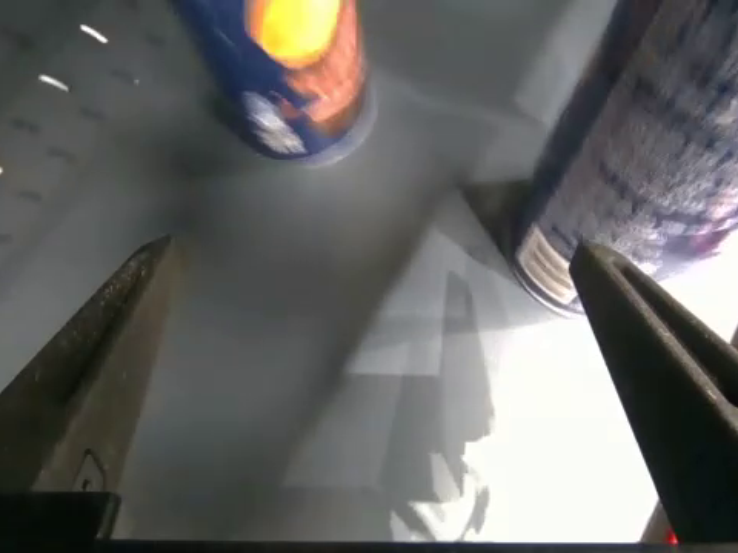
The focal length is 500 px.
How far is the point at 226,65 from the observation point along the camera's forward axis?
0.168 m

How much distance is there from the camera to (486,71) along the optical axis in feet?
0.775

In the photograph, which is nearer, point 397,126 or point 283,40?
point 283,40

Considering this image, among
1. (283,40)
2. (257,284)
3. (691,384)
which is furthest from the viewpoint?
(257,284)

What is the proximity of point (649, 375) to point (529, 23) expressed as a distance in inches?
7.96

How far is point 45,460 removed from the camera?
0.065m

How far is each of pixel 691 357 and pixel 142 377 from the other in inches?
3.97

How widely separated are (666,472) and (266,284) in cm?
15.7

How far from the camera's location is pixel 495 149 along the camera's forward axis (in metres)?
0.224

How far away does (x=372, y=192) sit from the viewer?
22.2 cm

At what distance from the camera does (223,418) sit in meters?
0.197

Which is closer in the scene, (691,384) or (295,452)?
(691,384)

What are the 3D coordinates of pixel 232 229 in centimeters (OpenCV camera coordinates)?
(-6.0, -2.1, 22.1)

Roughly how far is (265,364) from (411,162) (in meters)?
0.107

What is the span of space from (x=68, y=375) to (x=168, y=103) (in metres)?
0.199

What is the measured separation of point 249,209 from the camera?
223 mm

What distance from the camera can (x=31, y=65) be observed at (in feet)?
0.648

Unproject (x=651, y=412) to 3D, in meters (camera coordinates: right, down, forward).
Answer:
(0.051, 0.025, 0.096)

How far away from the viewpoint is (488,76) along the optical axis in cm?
23.5

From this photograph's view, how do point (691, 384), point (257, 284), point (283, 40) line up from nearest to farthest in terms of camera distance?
point (691, 384)
point (283, 40)
point (257, 284)

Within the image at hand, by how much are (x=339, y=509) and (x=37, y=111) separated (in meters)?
0.204

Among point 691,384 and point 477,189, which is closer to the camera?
point 691,384

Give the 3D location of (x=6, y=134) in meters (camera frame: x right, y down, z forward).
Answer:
(-0.150, -0.059, 0.200)
